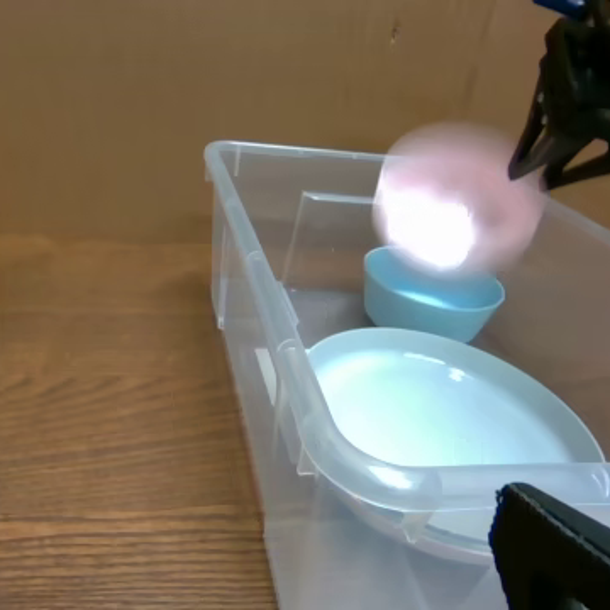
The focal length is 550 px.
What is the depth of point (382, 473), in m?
0.16
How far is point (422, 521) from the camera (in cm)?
16.1
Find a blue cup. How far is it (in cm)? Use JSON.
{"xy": [419, 302], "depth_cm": 41.7}
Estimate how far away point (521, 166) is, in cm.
40.1
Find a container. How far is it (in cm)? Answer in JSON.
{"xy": [595, 324], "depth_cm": 38.8}
